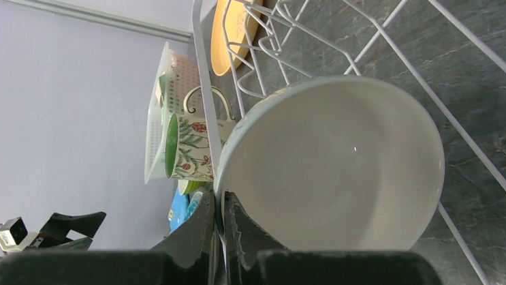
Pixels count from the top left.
Is the fingertip distance to the beige mug shorter than 20 cm? no
